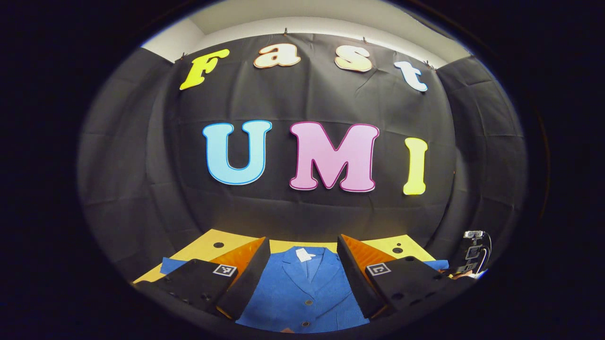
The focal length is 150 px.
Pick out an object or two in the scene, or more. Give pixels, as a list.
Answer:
- blue garment [302, 293]

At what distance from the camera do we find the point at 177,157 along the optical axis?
0.626 meters

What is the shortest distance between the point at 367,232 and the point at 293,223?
1.166 feet

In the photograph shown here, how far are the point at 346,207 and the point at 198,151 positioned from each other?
765 mm

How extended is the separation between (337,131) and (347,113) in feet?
0.323

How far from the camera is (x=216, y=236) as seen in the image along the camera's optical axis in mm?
666

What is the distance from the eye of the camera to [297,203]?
2.035 ft

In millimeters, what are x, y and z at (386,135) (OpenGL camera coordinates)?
(353, 179, -549)

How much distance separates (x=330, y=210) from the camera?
2.029 ft

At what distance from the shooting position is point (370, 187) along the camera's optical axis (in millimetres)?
575

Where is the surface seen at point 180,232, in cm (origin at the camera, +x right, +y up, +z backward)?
(-78.2, -43.1, -65.7)

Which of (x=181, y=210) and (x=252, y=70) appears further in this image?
(x=181, y=210)

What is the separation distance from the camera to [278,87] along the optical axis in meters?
0.540

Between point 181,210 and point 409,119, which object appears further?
point 181,210

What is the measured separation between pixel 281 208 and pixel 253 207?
0.132 metres

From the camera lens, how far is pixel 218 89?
1.831 feet

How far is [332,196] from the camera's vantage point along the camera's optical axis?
607 millimetres
